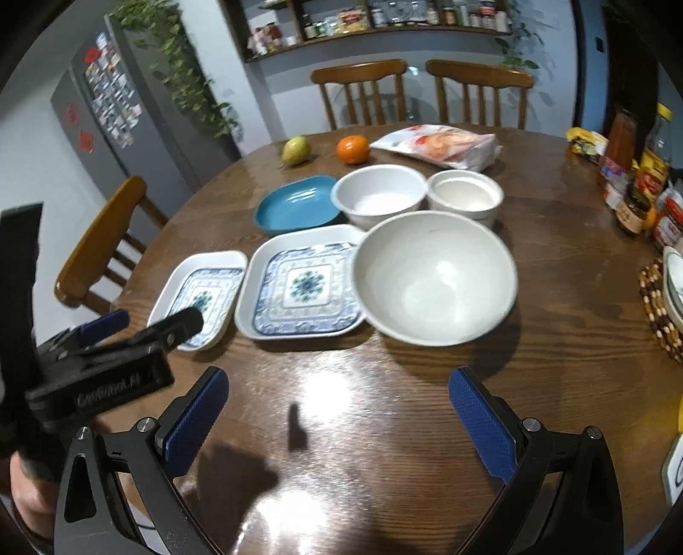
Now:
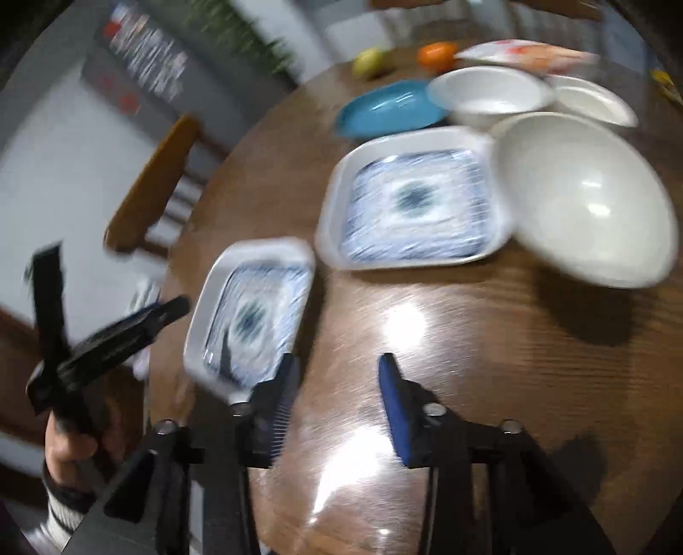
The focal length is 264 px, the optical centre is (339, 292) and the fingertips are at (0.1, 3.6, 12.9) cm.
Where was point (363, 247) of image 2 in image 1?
[268, 323]
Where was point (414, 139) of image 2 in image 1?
[313, 235]
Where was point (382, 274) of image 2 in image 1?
[280, 343]
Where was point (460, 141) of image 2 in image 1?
[347, 237]
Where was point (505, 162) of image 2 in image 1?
[367, 261]
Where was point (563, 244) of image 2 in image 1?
[401, 319]
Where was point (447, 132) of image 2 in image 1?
[338, 230]
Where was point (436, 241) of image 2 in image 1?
[318, 319]
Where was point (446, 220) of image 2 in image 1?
[327, 303]
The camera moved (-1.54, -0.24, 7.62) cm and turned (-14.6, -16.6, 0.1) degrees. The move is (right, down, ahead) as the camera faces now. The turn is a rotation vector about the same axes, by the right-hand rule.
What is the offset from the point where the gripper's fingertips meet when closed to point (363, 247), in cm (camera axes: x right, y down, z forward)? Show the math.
Match in image 1: (268, 323)
Lens distortion: too large to triangulate
Depth by eye ≈ 21.8 cm
Right of the camera = (x - centre x) × depth / focal length = (363 - 339) × 21.8 / 264 = 2.0 cm
Down from the camera = (y - centre y) × depth / focal length = (247 - 292) × 21.8 / 264 = -3.7 cm
From the fingertips = (right, down, depth) - fingertips = (2.0, -3.7, 21.8) - (0.1, 3.6, 12.9) = (1.9, -7.3, 8.9) cm
Between the fingers? no
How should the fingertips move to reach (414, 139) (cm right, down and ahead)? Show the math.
Match in image 1: (313, 235)
Lens distortion: too large to triangulate
Depth by eye ≈ 22.1 cm
Right of the camera ≈ 7.5 cm
Down from the camera ≈ -15.1 cm
From the fingertips = (right, down, depth) - fingertips = (7.5, -15.1, 22.1) - (0.1, 3.6, 12.9) = (7.4, -18.7, 9.2) cm
Between the fingers? no
